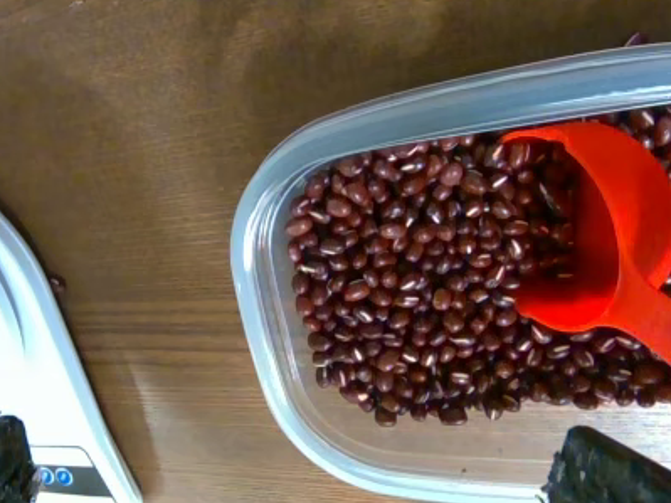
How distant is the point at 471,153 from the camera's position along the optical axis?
16.3 centimetres

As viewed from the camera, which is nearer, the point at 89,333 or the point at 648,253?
the point at 648,253

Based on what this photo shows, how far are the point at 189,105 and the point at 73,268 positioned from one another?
0.360 ft

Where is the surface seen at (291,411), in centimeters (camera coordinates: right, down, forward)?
(-1.4, 5.0, 16.9)

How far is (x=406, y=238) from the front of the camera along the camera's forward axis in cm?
17.0

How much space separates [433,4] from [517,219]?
0.080 meters

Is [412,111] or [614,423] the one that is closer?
[412,111]

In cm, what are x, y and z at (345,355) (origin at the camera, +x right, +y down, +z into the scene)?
(0.3, 3.4, 17.7)

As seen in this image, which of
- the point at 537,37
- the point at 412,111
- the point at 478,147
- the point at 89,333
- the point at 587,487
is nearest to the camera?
the point at 587,487

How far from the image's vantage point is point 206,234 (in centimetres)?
24.1

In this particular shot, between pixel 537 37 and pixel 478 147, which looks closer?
pixel 478 147

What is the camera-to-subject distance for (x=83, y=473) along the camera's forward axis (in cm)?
29.1

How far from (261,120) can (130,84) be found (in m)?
0.061

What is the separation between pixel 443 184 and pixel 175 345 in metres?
0.165

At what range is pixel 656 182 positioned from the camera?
0.140 metres

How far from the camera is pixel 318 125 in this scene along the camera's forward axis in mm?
142

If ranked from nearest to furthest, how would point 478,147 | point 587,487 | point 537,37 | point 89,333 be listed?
point 587,487 < point 478,147 < point 537,37 < point 89,333

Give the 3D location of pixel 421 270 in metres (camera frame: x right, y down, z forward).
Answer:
(0.027, 0.006, 0.174)

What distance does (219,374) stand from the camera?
267 mm

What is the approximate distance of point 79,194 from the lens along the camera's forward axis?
25.1 cm

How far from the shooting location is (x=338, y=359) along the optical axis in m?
0.179

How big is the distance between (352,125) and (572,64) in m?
0.051

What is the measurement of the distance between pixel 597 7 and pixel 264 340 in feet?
0.484
